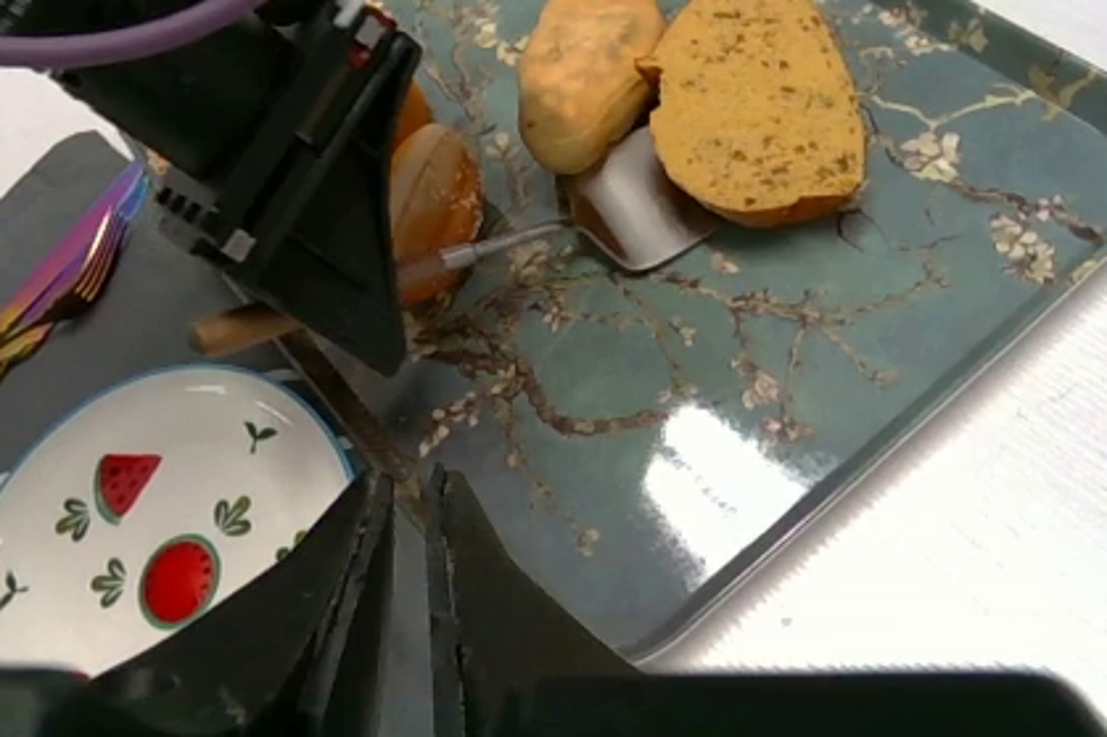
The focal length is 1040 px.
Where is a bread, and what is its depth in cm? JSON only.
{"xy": [756, 125], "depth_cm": 40.2}
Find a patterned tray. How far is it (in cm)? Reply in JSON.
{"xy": [645, 429], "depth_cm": 40.0}
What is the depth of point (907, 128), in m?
0.414
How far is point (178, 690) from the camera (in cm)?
7.8
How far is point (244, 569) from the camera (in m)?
0.432
